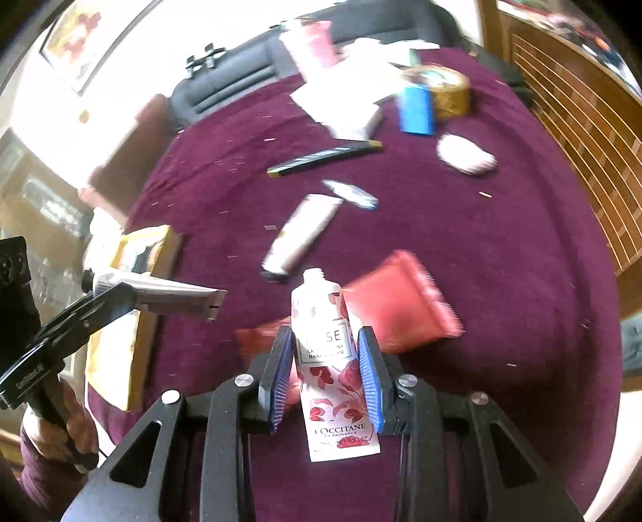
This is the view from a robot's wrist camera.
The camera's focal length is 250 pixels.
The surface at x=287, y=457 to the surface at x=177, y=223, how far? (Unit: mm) 392
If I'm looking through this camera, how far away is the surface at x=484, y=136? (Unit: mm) 223
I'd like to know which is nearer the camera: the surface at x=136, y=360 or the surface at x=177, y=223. surface at x=136, y=360
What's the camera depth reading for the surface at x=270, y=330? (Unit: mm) 223
